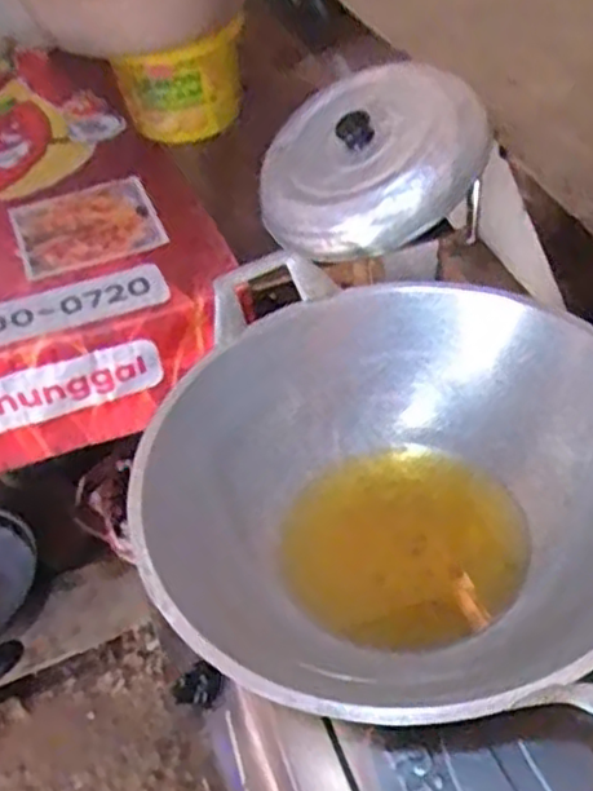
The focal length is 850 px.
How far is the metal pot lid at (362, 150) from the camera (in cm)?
88.8
